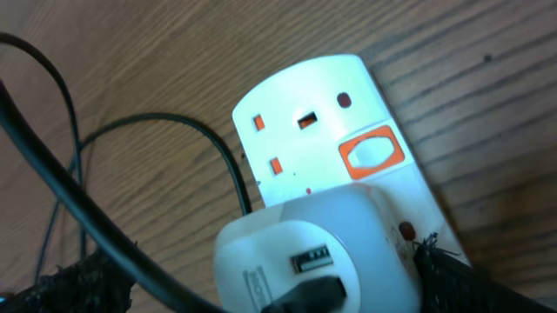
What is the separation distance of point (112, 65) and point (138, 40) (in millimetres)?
37

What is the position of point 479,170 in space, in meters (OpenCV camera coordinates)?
(0.080, 0.006, 0.110)

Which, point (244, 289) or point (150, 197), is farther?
point (150, 197)

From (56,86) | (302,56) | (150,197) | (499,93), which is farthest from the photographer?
(56,86)

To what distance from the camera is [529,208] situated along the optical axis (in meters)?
0.102

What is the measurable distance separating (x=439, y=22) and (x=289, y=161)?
87mm

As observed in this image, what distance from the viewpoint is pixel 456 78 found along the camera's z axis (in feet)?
0.376

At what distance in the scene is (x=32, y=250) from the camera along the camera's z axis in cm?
30.2

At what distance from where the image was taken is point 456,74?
115mm

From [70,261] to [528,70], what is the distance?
35.3 centimetres

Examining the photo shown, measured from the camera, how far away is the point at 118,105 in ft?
0.755

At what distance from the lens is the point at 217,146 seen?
0.173 meters

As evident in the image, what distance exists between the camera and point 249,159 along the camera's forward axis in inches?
5.28

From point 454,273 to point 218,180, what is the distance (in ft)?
0.432

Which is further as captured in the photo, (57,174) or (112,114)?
(112,114)

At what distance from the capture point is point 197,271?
0.183 meters

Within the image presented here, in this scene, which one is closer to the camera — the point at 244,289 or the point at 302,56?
the point at 244,289

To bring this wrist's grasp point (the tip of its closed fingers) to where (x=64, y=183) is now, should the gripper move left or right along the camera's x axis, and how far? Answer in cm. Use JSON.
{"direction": "left", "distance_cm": 4.5}

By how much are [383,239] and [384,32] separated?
9.7 centimetres

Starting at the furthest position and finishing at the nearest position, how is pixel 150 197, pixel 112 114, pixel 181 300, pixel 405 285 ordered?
pixel 112 114 > pixel 150 197 > pixel 405 285 > pixel 181 300

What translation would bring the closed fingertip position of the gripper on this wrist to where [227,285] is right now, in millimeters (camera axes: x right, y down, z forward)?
(-17, 10, 3)

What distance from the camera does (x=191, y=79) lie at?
19.0 cm

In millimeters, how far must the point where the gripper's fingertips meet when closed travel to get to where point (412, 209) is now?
52

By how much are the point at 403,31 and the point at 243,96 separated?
0.294 feet

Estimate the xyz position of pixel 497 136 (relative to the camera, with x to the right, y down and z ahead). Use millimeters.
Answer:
(85, -7, 107)

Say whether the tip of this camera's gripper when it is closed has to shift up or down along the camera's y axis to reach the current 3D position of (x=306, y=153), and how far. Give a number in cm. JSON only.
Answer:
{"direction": "up", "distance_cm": 3.6}

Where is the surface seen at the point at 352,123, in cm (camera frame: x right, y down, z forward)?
(3.0, -1.3, 11.1)
